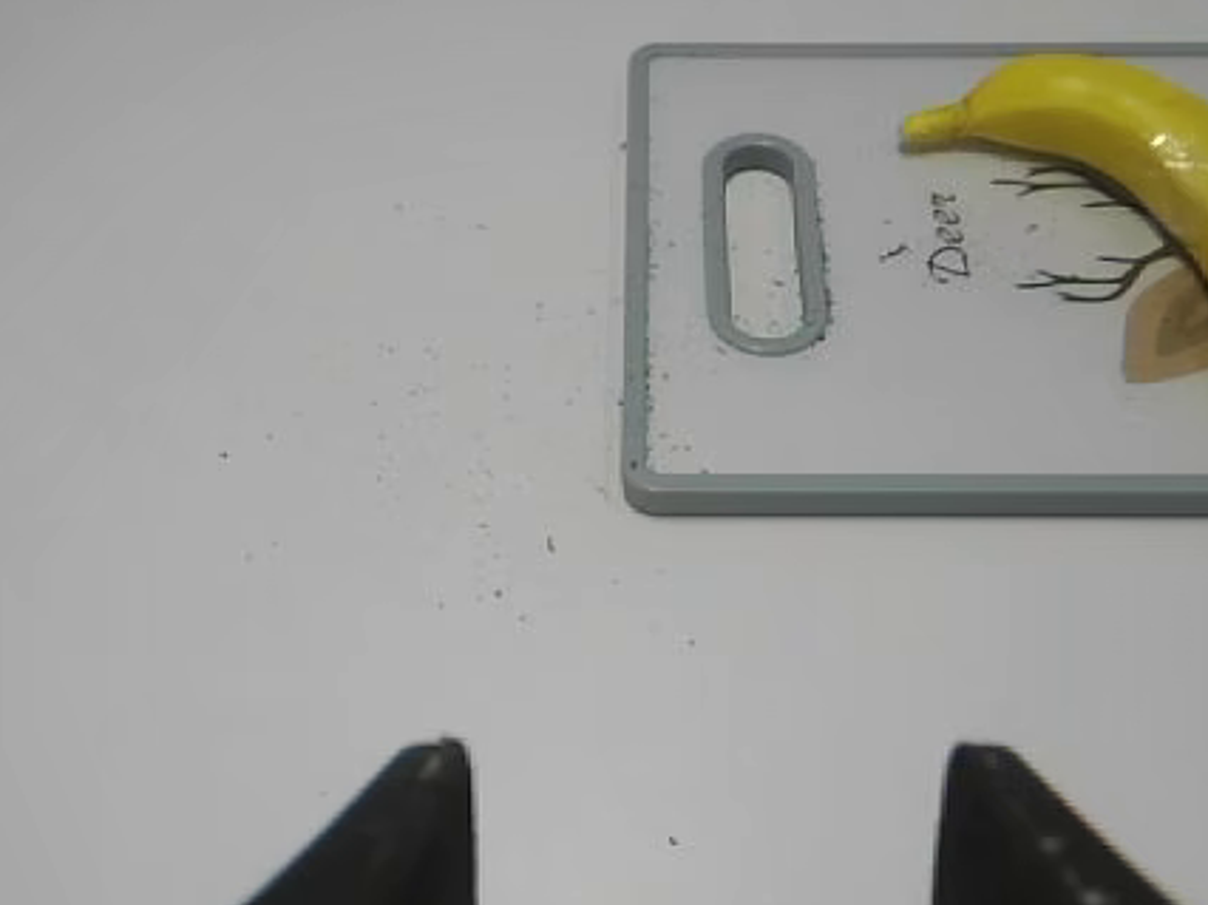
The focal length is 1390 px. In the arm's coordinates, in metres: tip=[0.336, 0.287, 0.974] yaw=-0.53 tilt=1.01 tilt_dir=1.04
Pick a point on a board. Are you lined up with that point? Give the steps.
Board: at (996, 347)
Spot straight below the gripper: below the picture
Gap right in the picture ≈ 0.097 m
Gap up in the picture ≈ 0.260 m
Picture right, in the arm's axes = (cos(yaw), sin(yaw)) = (cos(-0.53), sin(-0.53)) = (0.863, -0.506)
Picture up, in the arm's axes = (-sin(yaw), cos(yaw)) = (0.506, 0.863)
Move = gap right × picture right + gap up × picture up = 0.097 × (0.863, -0.506) + 0.260 × (0.506, 0.863) = (0.215, 0.175) m
Target = tip + move = (0.336, 0.287) + (0.215, 0.175) = (0.551, 0.462) m
Length of the move = √(0.215² + 0.175²) = 0.277 m
Lined up (within 0.02 m)? 0.277 ≥ 0.02, so no
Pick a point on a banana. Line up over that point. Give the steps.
Banana: at (1104, 114)
Spot straight below the gripper: below the picture
Gap right in the picture ≈ 0.139 m
Gap up in the picture ≈ 0.342 m
Picture right, in the arm's axes = (cos(yaw), sin(yaw)) = (cos(-0.53), sin(-0.53)) = (0.863, -0.506)
Picture up, in the arm's axes = (-sin(yaw), cos(yaw)) = (0.506, 0.863)
Move = gap right × picture right + gap up × picture up = 0.139 × (0.863, -0.506) + 0.342 × (0.506, 0.863) = (0.293, 0.225) m
Target = tip + move = (0.336, 0.287) + (0.293, 0.225) = (0.629, 0.512) m
Length of the move = √(0.293² + 0.225²) = 0.369 m
Already lined up (within 0.02 m)? 0.369 ≥ 0.02, so no
